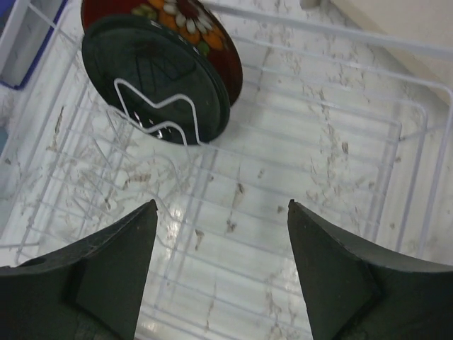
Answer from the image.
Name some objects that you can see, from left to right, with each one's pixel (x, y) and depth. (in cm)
1. dark green plate: [142, 52], 22.4 cm
2. brown floral plate: [189, 18], 21.5 cm
3. white wire dish rack: [323, 120], 31.7 cm

